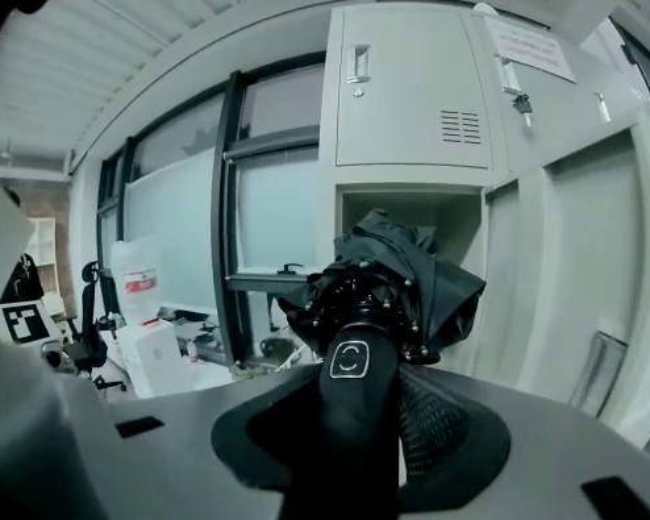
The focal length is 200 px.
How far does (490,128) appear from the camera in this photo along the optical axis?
229 millimetres

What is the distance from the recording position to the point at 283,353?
136.7 centimetres

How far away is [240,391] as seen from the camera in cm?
6.6

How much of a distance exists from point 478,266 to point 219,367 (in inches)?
69.58

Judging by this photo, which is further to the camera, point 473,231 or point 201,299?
point 201,299

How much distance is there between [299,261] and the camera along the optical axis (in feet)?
3.87

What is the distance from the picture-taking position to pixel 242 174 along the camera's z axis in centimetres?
126.3

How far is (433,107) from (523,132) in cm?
16.9

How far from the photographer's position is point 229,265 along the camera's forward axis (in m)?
1.29

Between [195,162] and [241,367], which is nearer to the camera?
[241,367]

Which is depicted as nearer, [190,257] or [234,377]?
[234,377]

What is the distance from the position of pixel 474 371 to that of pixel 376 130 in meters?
0.45

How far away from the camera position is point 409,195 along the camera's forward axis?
1.152 ft

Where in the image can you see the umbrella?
(388,282)

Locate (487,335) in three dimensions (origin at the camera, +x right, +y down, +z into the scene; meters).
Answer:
(0.247, 0.117, 0.230)

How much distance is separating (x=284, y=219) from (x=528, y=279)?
3.829 feet

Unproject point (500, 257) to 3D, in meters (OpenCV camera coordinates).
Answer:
(0.241, -0.007, 0.210)

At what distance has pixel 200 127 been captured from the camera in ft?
4.56
